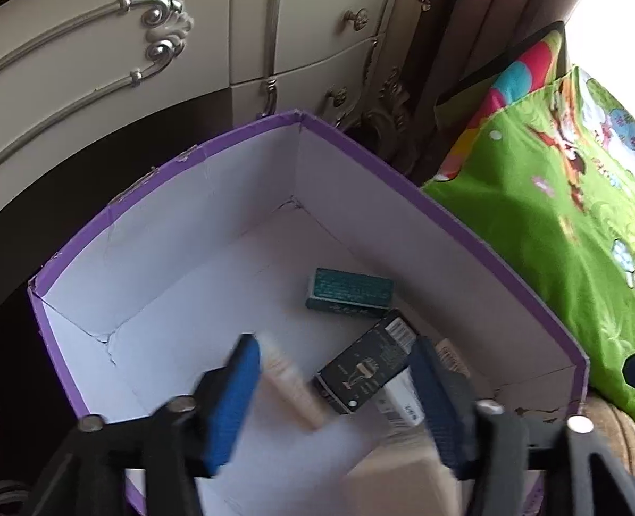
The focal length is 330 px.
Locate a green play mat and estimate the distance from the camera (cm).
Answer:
(578, 207), 25.6 cm

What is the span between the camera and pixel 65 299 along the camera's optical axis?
0.17 m

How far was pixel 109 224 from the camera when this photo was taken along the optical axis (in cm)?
18.0

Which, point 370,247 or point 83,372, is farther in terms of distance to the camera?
point 370,247

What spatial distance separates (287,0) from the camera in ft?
0.71

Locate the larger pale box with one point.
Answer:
(403, 494)

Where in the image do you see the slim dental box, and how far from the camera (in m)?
(291, 393), 0.222 m

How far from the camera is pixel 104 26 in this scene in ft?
0.47

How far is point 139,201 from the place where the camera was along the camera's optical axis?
0.630ft

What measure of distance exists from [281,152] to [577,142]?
0.43 metres

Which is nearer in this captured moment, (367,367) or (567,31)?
(367,367)

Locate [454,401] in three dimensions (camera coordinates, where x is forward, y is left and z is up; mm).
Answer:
(76, -36, -39)

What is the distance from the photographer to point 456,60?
430mm

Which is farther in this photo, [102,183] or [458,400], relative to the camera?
[102,183]

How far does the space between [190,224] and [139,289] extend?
69mm

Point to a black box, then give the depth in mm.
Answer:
[366, 369], 224 mm

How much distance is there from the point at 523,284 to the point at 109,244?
27.8cm

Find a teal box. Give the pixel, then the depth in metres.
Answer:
(350, 292), 0.264 metres

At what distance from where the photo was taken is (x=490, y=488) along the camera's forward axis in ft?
0.15

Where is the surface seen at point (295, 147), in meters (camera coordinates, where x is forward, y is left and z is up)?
(0.265, 0.019, 0.093)

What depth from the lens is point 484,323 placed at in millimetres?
230

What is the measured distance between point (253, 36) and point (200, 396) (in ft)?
0.90

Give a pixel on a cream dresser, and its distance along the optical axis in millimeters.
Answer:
[126,48], 171 millimeters
